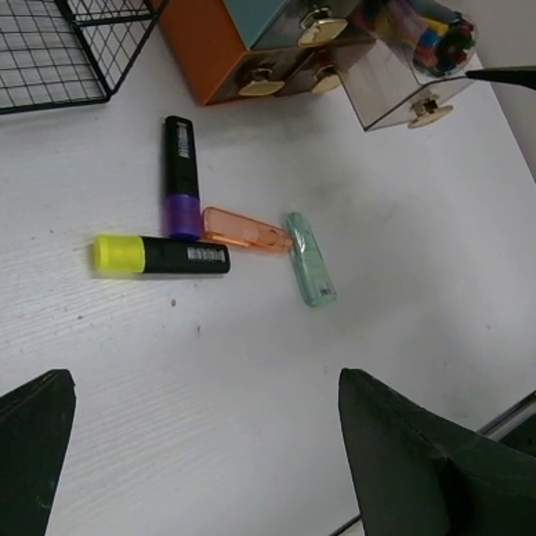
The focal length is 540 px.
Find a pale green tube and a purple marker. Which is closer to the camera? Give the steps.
Pale green tube: at (307, 259), depth ≈ 45.7 cm
Purple marker: at (181, 177), depth ≈ 41.1 cm
Compare the depths: 41.1 < 45.7
Closer: purple marker
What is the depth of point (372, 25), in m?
0.41
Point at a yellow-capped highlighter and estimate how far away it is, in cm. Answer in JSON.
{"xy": [158, 253], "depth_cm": 38.4}
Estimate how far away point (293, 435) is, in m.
0.42
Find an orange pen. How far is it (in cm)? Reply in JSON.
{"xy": [246, 230], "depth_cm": 43.2}
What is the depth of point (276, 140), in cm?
49.3
